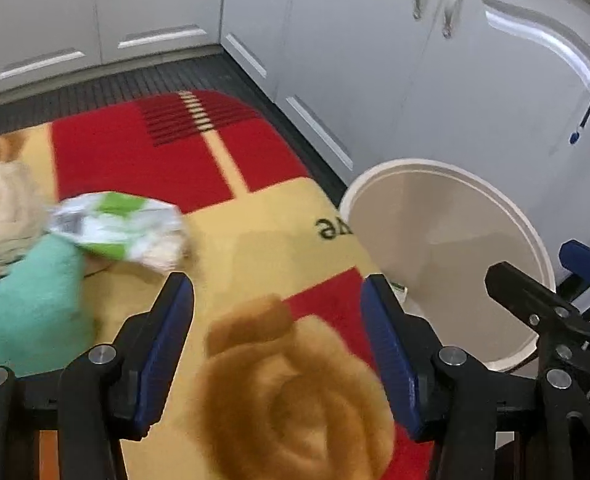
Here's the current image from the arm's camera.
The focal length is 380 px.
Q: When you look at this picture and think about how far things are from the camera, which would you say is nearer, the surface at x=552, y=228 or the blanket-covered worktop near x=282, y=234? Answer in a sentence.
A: It's the blanket-covered worktop near x=282, y=234.
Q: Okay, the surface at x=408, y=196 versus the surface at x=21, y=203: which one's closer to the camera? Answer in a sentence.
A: It looks like the surface at x=21, y=203 is nearer.
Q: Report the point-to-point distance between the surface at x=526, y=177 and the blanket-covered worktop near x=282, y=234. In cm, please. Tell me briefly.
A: About 45.6 cm.
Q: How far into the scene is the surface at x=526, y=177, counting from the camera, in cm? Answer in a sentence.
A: The depth is 50.5 cm.
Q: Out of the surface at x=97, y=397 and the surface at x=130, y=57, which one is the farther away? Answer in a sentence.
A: The farther one is the surface at x=130, y=57.
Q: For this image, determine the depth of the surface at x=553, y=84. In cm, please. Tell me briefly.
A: Maybe 40.5 cm.
